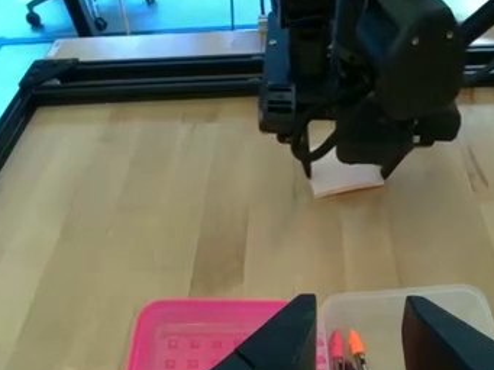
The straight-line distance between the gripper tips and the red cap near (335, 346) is 269 mm.
